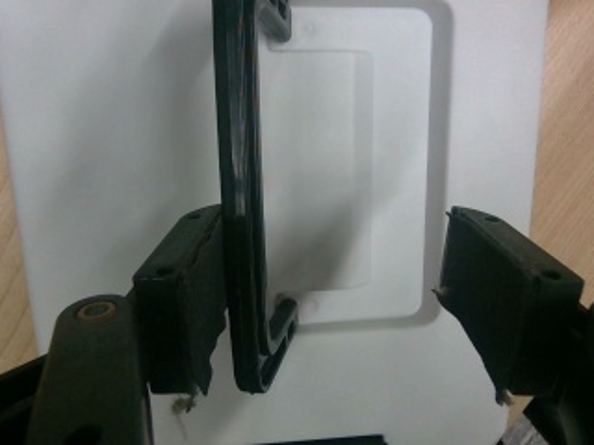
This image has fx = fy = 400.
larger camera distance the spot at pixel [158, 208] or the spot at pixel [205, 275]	The spot at pixel [158, 208]
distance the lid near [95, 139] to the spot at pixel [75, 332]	0.091 meters
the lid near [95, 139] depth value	0.136 meters
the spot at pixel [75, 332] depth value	0.064 meters
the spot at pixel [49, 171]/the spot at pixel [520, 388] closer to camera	The spot at pixel [520, 388]
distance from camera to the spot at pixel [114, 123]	0.135 meters
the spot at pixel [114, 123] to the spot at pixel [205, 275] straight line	0.082 meters
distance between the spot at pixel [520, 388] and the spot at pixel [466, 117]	0.096 meters
